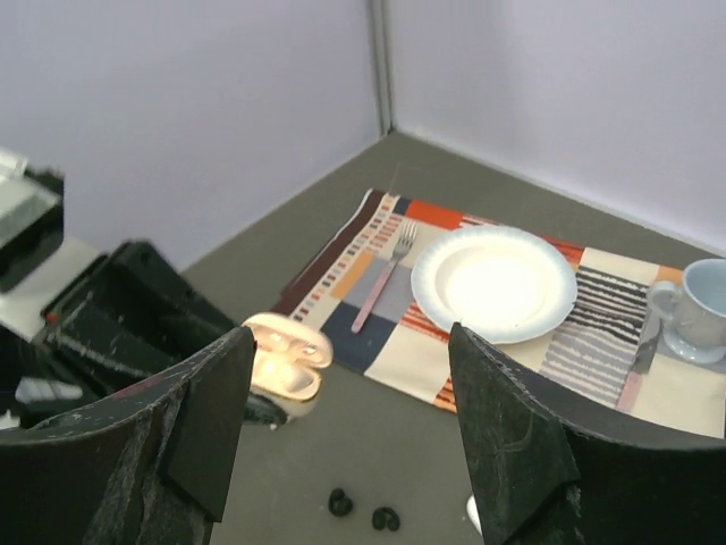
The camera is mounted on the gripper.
The estimated depth of the spot at pixel x=456, y=523 from the camera is 0.426m.
The spot at pixel x=424, y=160 is at a depth of 0.857m.
Measured in 3D, the distance from the spot at pixel x=683, y=425 to the spot at pixel x=311, y=110 is 0.729m.
The camera depth at the spot at pixel x=311, y=110 is 0.823m.
The estimated depth of the spot at pixel x=722, y=412 from the camera is 0.459m.
The camera sees the spot at pixel x=175, y=70 at a depth of 0.620m.
